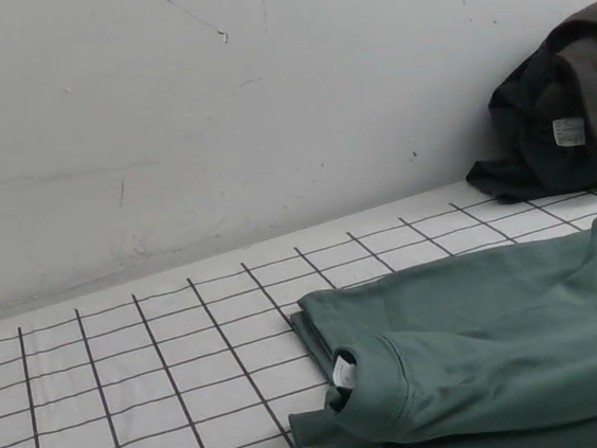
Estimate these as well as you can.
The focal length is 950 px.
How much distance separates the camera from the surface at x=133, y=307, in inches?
28.7 inches

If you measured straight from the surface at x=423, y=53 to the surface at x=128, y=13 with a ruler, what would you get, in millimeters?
258 millimeters

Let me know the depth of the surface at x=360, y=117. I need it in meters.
0.836 meters

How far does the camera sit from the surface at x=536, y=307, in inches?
23.5 inches

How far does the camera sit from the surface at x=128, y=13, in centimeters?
73.6 centimeters

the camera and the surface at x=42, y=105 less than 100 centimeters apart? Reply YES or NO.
YES

